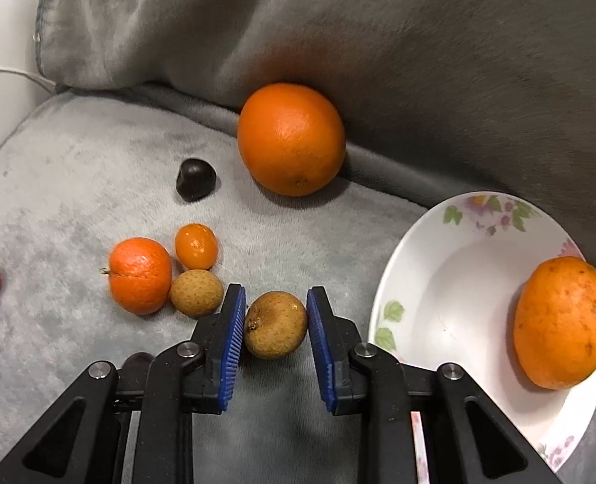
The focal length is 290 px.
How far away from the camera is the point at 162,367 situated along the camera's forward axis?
69 millimetres

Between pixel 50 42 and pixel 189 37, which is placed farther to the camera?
pixel 50 42

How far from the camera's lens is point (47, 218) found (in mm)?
173

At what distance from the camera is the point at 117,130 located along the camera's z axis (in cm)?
21.8

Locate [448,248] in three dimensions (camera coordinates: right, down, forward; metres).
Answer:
(0.082, 0.005, 0.145)

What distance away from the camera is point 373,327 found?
11.5 cm

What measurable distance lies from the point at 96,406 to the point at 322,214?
0.153m

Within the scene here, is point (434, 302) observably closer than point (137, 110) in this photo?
Yes

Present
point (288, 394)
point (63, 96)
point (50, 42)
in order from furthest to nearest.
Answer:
point (63, 96) → point (50, 42) → point (288, 394)

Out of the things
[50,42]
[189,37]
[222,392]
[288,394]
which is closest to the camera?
[222,392]

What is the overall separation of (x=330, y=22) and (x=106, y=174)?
19.6 cm

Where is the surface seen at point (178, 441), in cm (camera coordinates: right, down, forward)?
(-2.4, 4.3, 4.8)

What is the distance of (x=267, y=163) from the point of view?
0.152 meters

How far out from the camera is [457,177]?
0.163m

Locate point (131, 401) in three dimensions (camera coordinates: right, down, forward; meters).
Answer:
(-0.045, 0.046, 0.064)

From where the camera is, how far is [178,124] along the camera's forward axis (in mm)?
218

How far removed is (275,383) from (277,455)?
3.9 cm

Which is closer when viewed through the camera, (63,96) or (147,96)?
(147,96)

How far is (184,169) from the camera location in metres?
0.170

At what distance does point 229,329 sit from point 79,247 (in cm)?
15.0

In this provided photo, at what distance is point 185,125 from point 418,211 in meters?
0.193

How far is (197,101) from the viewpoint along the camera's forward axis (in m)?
0.219

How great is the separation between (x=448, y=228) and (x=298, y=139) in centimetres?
9.4
